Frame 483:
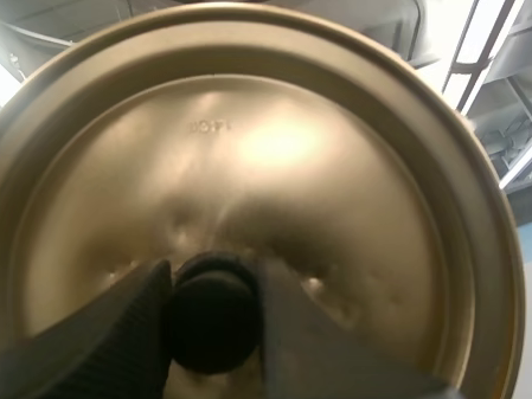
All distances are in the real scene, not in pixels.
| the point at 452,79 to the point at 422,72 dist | 15 cm |
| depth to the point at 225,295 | 12 cm |
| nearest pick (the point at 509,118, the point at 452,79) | The point at 452,79 |
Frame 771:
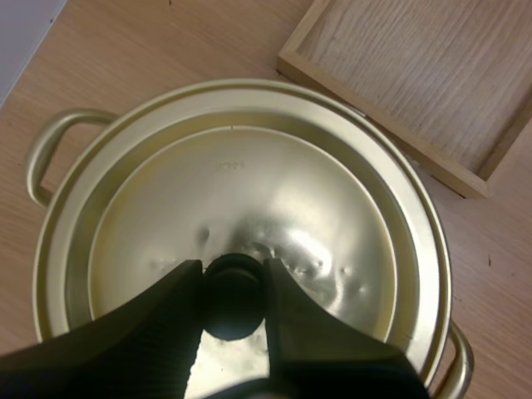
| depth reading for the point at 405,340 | 14 cm |
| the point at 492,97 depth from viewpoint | 21 cm |
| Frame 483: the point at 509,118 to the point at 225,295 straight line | 490 cm |
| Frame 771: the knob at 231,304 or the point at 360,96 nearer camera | The knob at 231,304 |
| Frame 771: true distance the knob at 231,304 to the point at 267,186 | 5 cm |
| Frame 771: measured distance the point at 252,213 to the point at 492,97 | 19 cm |
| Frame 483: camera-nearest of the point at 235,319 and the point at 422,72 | The point at 235,319 |
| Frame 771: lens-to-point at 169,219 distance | 14 cm |
